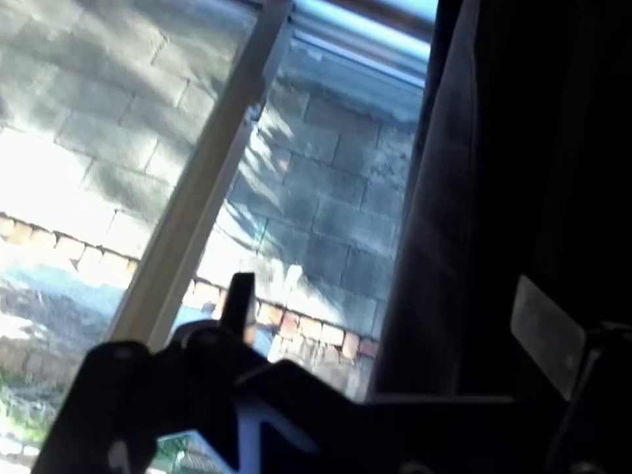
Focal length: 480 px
**I want to know how far the surface at column 168, row 281 is from the camera.**
47.9 centimeters

**Depth of the surface at column 153, row 284 from the viewer?**
47.4 centimeters

**What's the distance to the surface at column 149, row 307 from the camera position?**
46.2 centimeters

